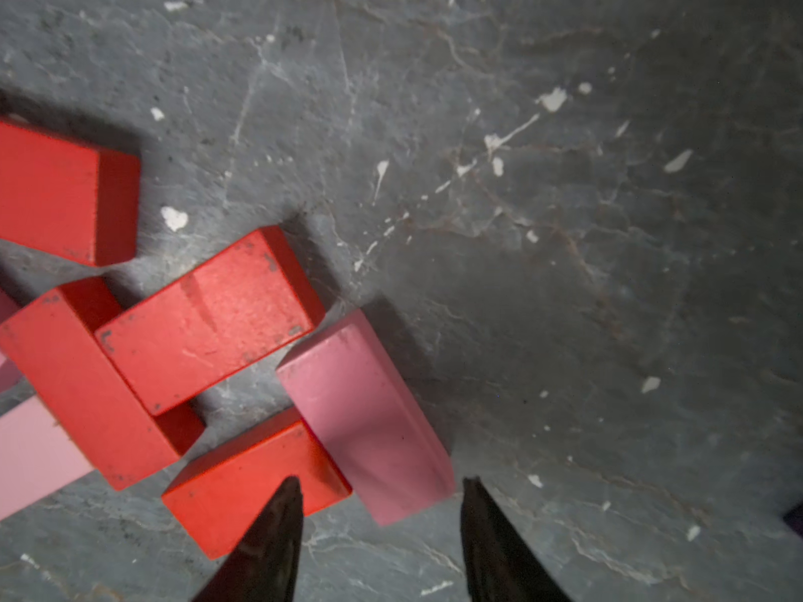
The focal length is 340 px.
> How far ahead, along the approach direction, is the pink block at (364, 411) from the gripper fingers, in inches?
~0.5 inches
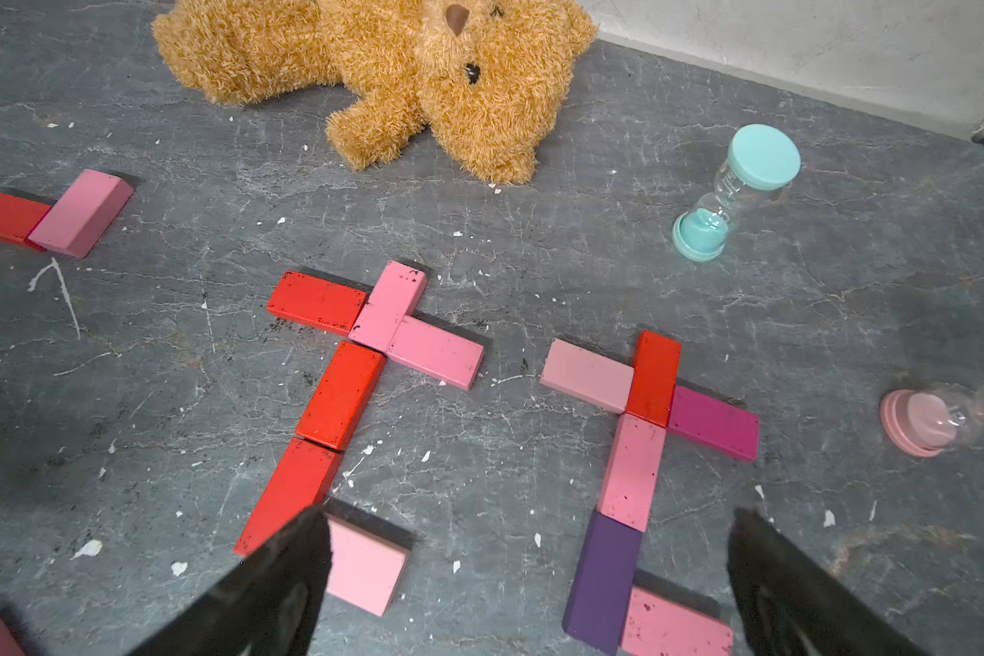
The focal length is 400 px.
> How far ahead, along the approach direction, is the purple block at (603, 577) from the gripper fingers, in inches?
~3.1 inches
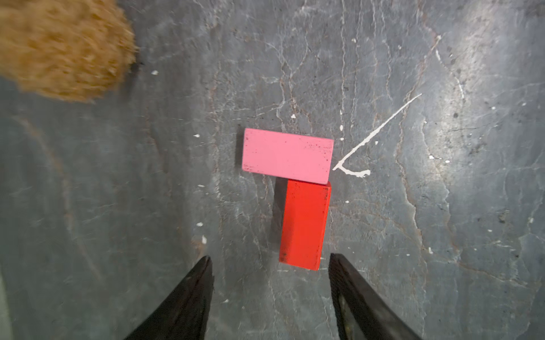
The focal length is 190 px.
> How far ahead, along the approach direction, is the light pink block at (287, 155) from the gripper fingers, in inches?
~2.1 inches
